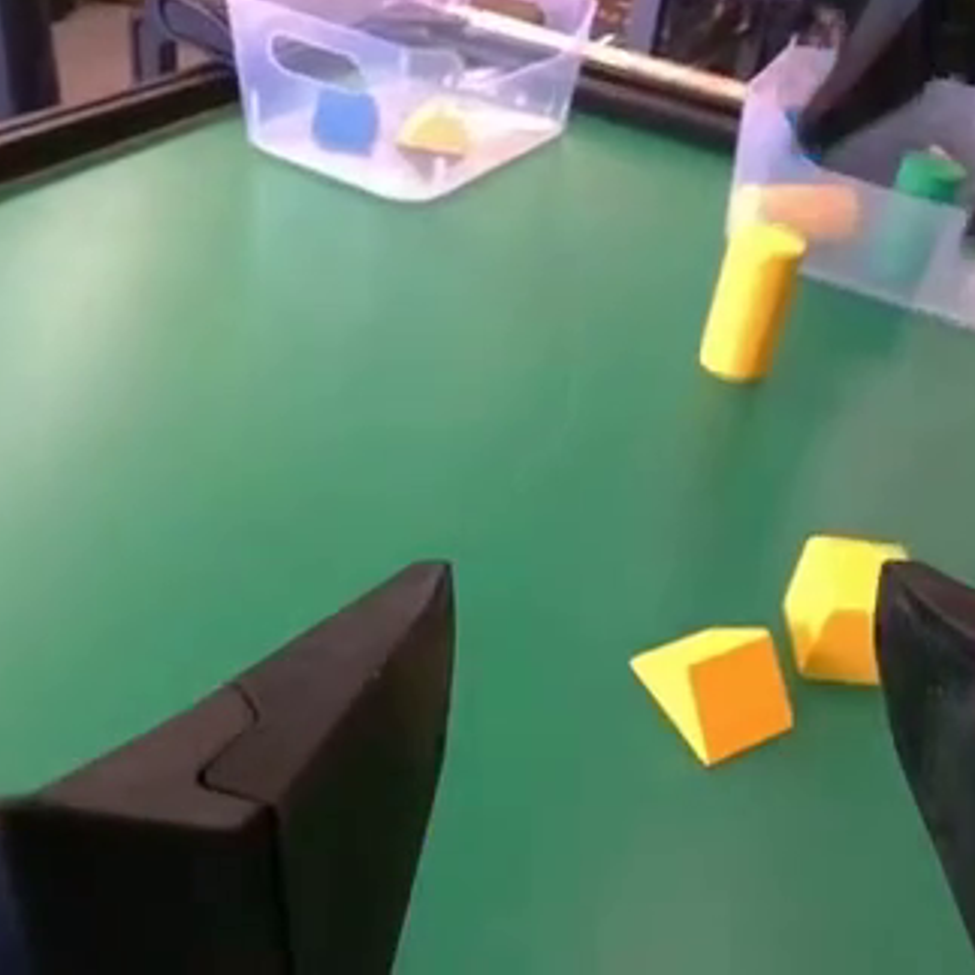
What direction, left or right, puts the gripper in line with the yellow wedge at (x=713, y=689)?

Pretty sure it's right.

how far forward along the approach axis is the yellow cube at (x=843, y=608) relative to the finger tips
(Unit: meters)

0.146 m more.

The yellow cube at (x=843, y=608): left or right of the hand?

Right, judging by the image.

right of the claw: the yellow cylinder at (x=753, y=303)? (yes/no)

Yes

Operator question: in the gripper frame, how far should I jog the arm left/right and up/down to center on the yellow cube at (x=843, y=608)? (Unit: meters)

Aligning the claw with the yellow cube at (x=843, y=608) in the gripper's frame takes 0.061 m right and 0.082 m down.

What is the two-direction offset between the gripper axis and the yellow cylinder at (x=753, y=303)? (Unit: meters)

It's 0.057 m right and 0.028 m down.

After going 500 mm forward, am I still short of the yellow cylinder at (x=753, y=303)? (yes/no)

No

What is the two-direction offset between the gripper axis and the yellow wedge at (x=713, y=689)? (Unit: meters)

The gripper should go 0.023 m right and 0.096 m down.

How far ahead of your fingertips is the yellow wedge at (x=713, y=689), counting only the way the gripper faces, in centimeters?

Approximately 12.8 cm.

